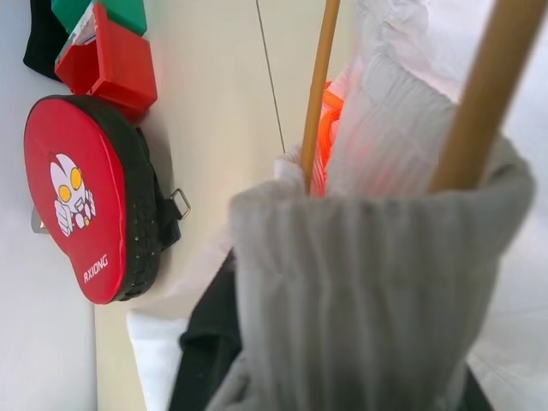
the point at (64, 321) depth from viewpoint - 0.49 meters
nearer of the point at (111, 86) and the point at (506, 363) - the point at (506, 363)
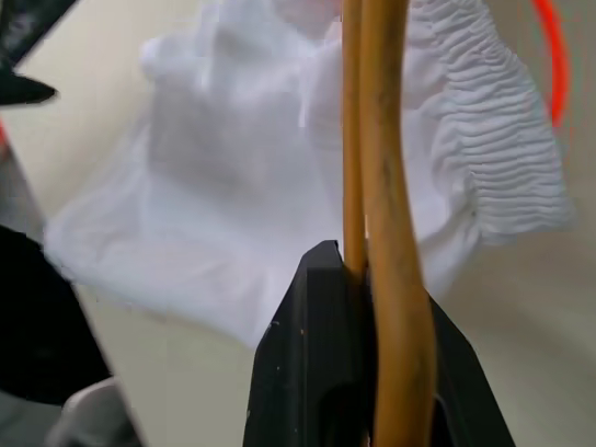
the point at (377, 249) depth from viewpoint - 0.06 meters
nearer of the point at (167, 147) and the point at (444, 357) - the point at (444, 357)
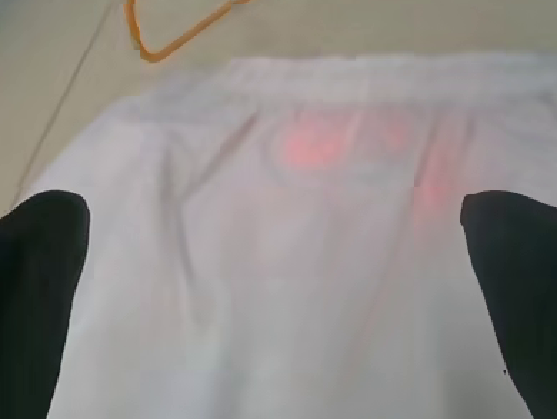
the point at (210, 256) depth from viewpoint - 0.24 meters
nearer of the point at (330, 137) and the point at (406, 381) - the point at (406, 381)
